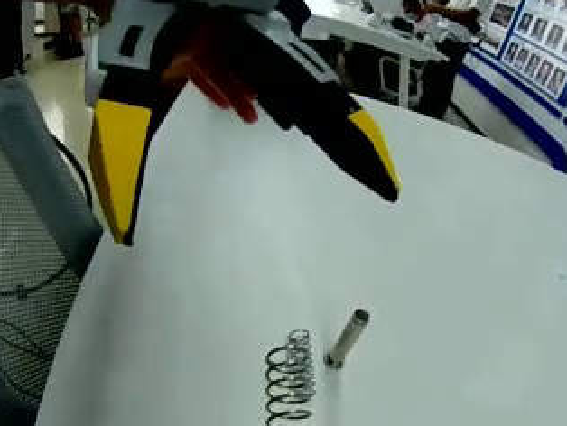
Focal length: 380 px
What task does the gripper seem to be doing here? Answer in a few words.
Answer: Handling small parts on a table
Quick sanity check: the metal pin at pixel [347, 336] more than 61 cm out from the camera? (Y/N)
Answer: N
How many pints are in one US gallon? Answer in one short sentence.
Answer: There are 8 pints in one US gallon.
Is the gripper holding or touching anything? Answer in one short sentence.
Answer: No, its jaws are open and there is nothing between them.
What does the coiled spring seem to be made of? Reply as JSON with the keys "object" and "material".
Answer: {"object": "coiled spring", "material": "metal"}
